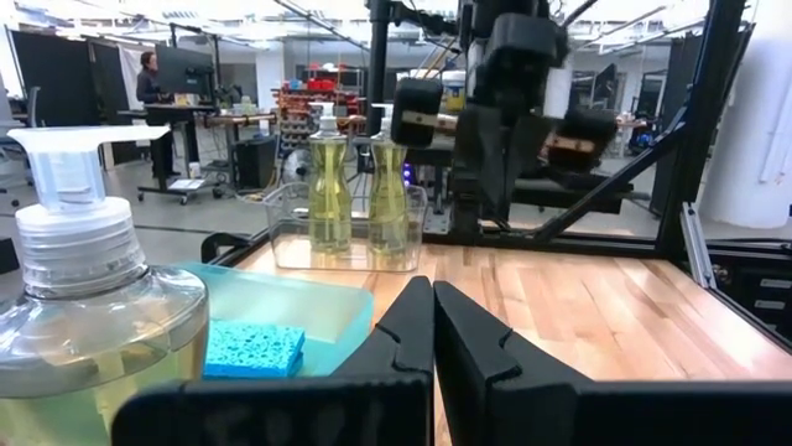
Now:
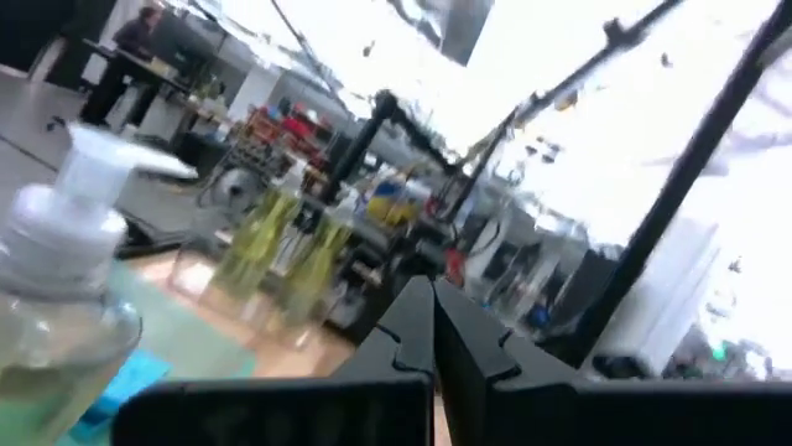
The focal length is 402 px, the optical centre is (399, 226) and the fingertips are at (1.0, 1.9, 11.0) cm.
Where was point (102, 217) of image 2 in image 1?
[101, 204]
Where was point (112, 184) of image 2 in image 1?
[91, 172]
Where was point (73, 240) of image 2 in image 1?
[87, 233]
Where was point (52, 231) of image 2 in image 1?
[63, 232]
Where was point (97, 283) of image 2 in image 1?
[136, 265]
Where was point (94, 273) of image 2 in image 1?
[129, 256]
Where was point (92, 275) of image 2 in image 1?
[128, 260]
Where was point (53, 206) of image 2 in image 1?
[51, 213]
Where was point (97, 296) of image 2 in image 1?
[139, 277]
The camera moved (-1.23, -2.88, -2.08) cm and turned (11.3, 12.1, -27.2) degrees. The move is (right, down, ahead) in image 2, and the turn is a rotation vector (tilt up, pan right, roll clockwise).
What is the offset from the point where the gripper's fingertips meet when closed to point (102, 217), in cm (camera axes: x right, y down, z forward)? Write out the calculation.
Match in image 1: (101, 204)
Lens distortion: small
Corrected for the turn = (101, 204) rotated by (-11.3, -12.1, 27.2) degrees = (-7, 105)
Disparity in y = 105 - 217 = -112 px
Pixels from centre = 105 - 226 = -121 px
Depth = (focal length * move down - pixels from centre * move ahead) / disparity = (402 * (-2.88) - (-121) * (-2.08)) / (-112) = (-1157.76 - 251.68) / (-112) = -1409.44 / (-112) = 12.6 cm
Right of the camera ~ -9.5 cm
Down from the camera ~ -0.3 cm
From the fingertips = (right, down, depth) - fingertips = (-9.5, -0.3, 12.6) - (1.0, 1.9, 11.0) = (-10.5, -2.2, 1.6) cm
Between the fingers? no
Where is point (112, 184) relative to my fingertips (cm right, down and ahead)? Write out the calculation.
Match in image 1: (91, 172)
Lens distortion: small
Corrected for the turn = (91, 172) rotated by (-11.3, -12.1, 27.2) degrees = (6, 70)
Disparity in y = 70 - 184 = -114 px
Pixels from centre = 70 - 226 = -156 px
Depth = (focal length * move down - pixels from centre * move ahead) / disparity = (402 * (-2.88) - (-156) * (-2.08)) / (-114) = (-1157.76 - 324.48) / (-114) = -1482.24 / (-114) = 13.0 cm
Right of the camera = (x - centre x) * depth / focal length = (112 - 399) * 13.0 / 402 = -9.3 cm
Down from the camera = (y - centre y) * depth / focal length = (184 - 226) * 13.0 / 402 = -1.4 cm
From the fingertips = (right, down, depth) - fingertips = (-9.3, -1.4, 13.0) - (1.0, 1.9, 11.0) = (-10.3, -3.3, 2.0) cm
Between the fingers? no
